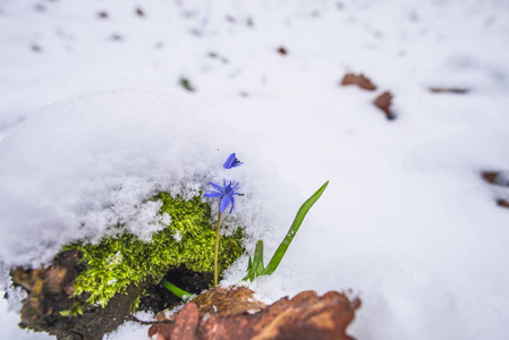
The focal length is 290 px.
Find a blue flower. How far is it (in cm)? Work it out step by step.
Location: (223, 194)
Endpoints: (221, 212), (234, 153)
Apparent size = √((234 - 221)² + (212 - 153)²) = 60 px
Actual size ≈ 3.3 cm
Distance = focal length × actual size / apparent size = 290 × 3.3 / 60 = 15.9 cm
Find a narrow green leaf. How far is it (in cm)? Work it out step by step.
Location: (293, 231)
Endpoints: (265, 274), (325, 181)
Apparent size = √((325 - 265)² + (274 - 181)²) = 111 px
Actual size ≈ 6.1 cm
Distance = focal length × actual size / apparent size = 290 × 6.1 / 111 = 15.9 cm
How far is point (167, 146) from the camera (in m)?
0.164
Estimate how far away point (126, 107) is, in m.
0.162
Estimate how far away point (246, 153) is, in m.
0.185
